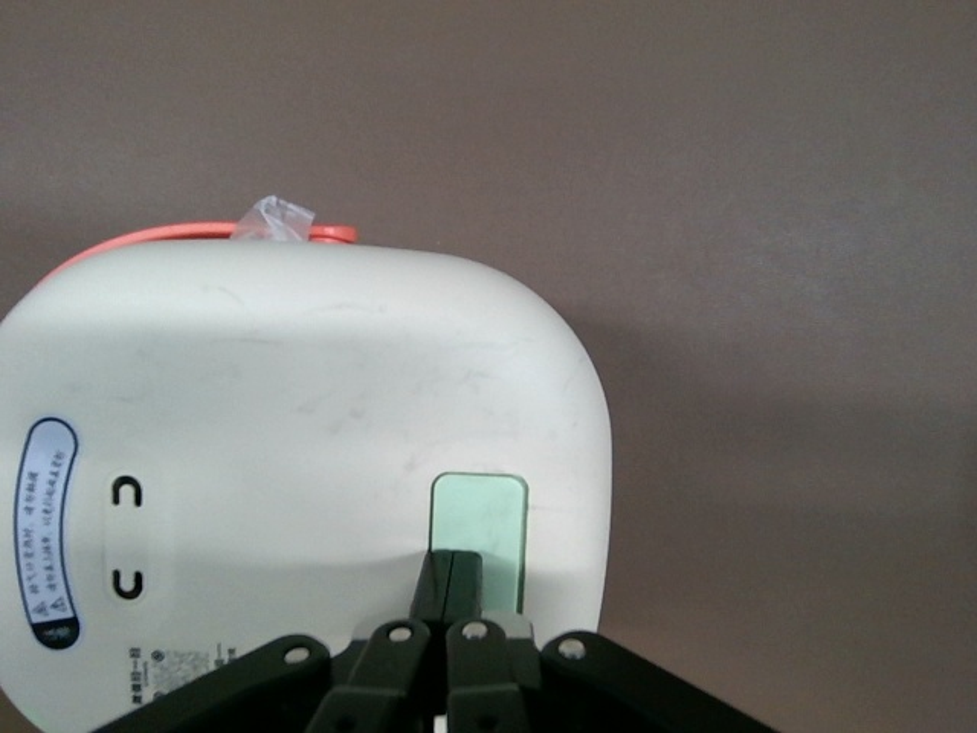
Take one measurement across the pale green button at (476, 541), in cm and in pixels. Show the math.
Actual span ≈ 2.5 cm
Edge pixels: (430, 539), (526, 544)
Span in the image = sqrt((526 - 430)^2 + (544 - 539)^2) = 96 px
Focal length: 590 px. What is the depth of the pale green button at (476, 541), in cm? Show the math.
Depth = focal length * actual span / span in the image = 590 * 2.5 / 96 = 15.4 cm
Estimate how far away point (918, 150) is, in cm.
32.4
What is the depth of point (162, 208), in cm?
32.3
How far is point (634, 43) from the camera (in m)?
0.318
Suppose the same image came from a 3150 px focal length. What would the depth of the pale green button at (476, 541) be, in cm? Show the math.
Depth = focal length * actual span / span in the image = 3150 * 2.5 / 96 = 82.0 cm
